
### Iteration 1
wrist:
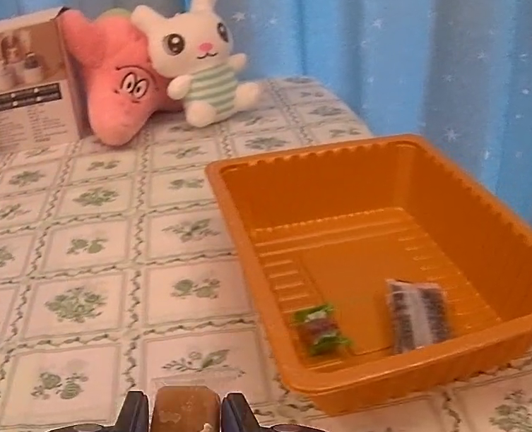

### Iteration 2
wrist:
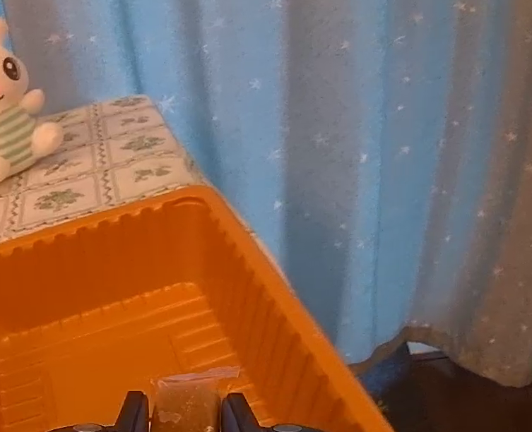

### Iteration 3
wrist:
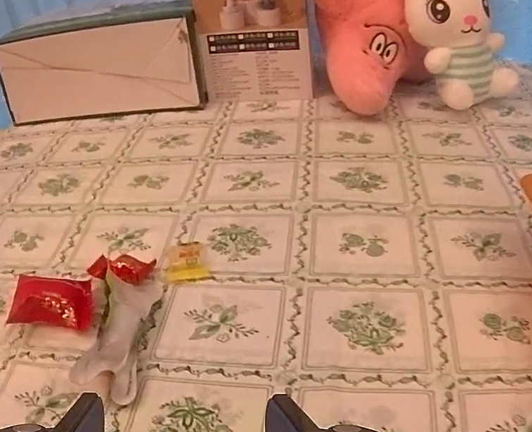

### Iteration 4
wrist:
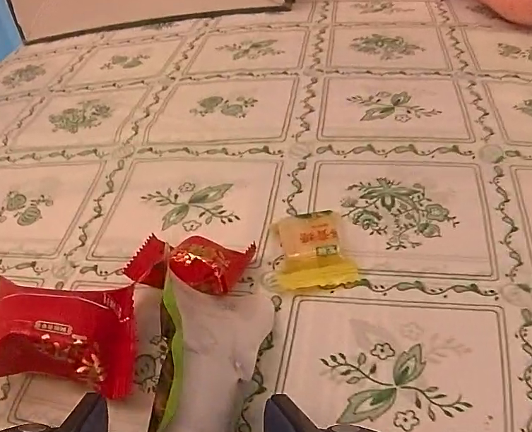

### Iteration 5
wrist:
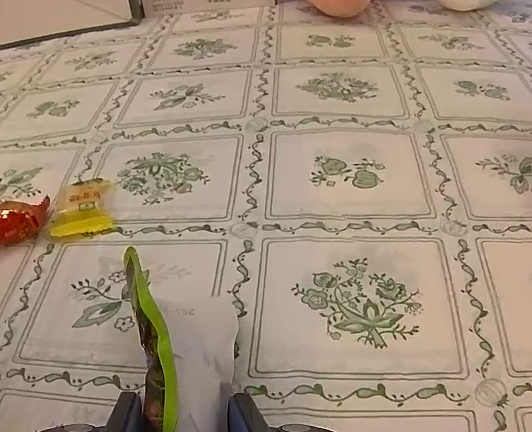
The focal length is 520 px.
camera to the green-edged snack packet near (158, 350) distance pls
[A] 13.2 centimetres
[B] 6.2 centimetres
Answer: [A]
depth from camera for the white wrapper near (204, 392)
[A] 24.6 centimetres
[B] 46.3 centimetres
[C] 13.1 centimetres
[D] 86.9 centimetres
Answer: [C]
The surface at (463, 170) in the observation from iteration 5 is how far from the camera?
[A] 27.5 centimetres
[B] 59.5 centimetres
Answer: [A]
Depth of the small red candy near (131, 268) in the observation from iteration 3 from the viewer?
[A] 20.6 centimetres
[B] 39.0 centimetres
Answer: [B]
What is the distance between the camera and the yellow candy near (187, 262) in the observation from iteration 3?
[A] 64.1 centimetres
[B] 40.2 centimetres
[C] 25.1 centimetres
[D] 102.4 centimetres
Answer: [B]
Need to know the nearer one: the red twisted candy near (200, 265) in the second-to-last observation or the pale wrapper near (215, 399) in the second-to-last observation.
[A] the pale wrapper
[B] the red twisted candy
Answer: [A]
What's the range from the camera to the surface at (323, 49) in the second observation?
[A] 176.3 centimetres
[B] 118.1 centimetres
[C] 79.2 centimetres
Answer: [C]
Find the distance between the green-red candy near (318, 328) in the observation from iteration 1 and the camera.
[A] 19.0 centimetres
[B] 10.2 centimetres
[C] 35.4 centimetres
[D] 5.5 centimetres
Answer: [C]
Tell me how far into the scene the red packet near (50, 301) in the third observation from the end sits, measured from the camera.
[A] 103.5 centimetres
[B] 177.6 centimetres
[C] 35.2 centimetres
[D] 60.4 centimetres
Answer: [C]
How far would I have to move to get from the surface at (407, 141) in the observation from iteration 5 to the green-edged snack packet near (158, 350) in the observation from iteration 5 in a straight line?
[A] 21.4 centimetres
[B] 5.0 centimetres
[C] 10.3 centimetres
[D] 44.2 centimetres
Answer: [A]
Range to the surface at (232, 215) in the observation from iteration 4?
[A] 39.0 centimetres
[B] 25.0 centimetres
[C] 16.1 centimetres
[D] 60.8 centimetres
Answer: [B]
